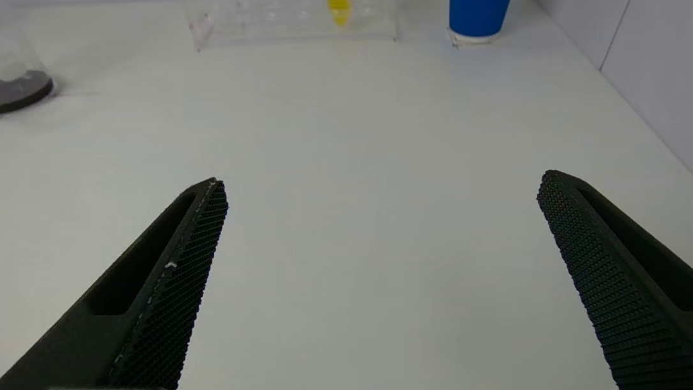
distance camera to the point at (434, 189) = 12.2 inches
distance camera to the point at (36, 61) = 16.6 inches
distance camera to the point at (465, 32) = 18.2 inches
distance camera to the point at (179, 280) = 3.6 inches
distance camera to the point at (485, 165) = 12.8 inches
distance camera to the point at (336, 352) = 8.7 inches
